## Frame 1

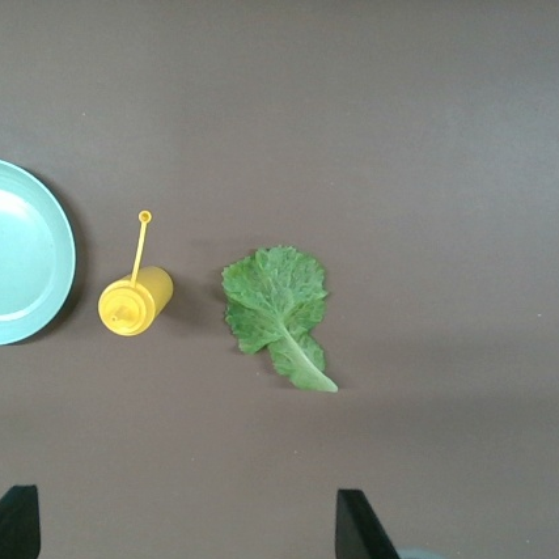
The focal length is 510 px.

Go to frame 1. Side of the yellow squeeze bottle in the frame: left.
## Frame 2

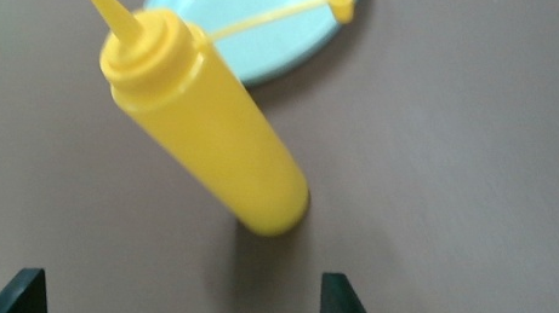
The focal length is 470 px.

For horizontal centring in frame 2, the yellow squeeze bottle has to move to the right.
